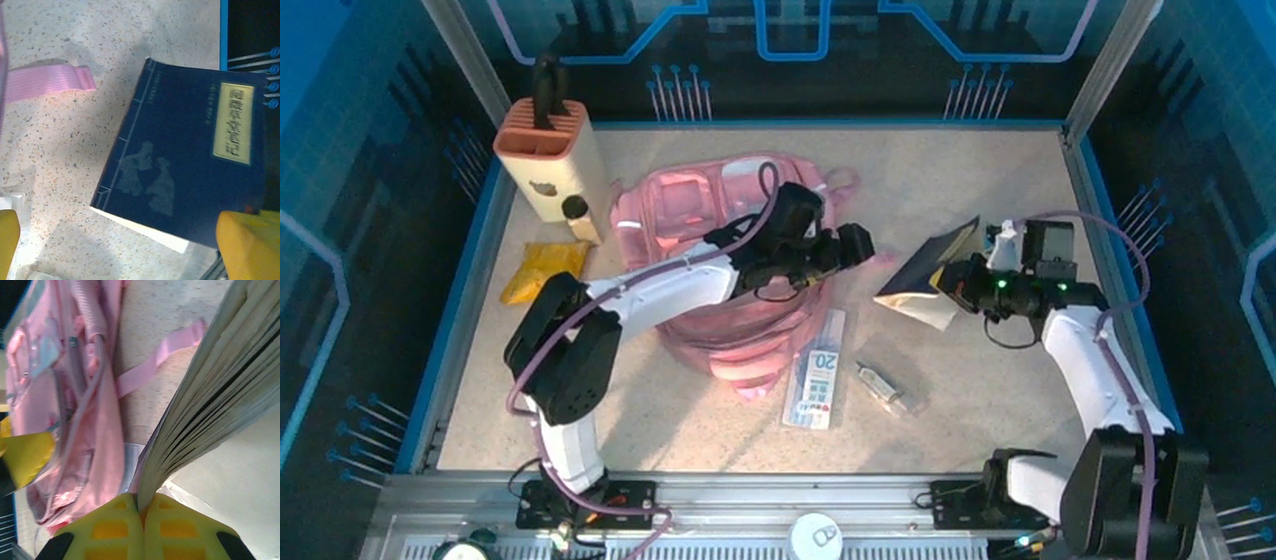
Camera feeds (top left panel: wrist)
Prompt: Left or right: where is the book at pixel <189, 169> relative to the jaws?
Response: I'm going with right.

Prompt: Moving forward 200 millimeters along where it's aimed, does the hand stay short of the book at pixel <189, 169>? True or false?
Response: false

